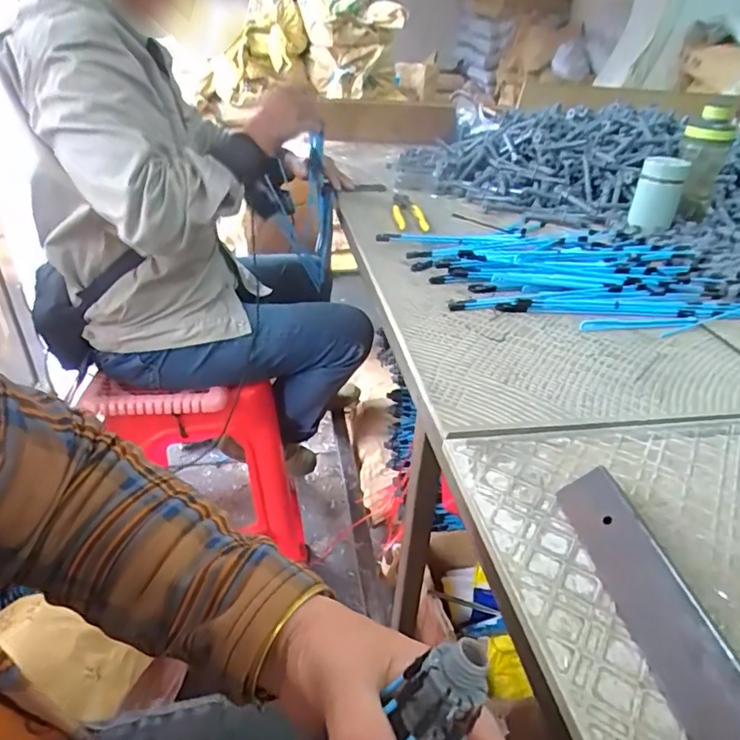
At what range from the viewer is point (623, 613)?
28.7 centimetres

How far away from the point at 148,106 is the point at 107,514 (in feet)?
2.001

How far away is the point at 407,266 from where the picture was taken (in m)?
0.686

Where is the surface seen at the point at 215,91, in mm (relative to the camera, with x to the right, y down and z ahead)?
(-583, -1051, 2012)

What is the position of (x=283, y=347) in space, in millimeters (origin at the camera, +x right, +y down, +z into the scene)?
(-152, -39, 932)

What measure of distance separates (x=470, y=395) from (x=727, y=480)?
195 mm

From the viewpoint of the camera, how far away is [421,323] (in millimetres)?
559

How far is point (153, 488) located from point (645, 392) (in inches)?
16.05

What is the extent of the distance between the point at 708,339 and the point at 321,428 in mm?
1170

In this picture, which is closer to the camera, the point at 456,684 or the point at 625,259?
the point at 456,684

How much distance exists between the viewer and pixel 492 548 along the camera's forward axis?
0.325 m

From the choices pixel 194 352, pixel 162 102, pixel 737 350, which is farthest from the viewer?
pixel 194 352

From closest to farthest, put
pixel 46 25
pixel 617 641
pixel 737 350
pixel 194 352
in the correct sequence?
pixel 617 641 < pixel 737 350 < pixel 46 25 < pixel 194 352

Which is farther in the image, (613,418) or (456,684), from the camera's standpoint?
(613,418)

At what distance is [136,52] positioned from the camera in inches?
27.48

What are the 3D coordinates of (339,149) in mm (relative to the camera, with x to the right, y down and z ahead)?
(-75, -538, 1299)

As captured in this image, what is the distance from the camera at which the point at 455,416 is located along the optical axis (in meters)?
0.430

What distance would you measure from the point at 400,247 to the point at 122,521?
0.524 metres

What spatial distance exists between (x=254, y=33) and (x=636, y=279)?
184.6 centimetres

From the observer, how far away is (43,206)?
0.738m

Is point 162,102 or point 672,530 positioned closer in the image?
point 672,530

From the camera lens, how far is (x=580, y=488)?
348 mm

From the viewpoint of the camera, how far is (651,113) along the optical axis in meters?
1.013
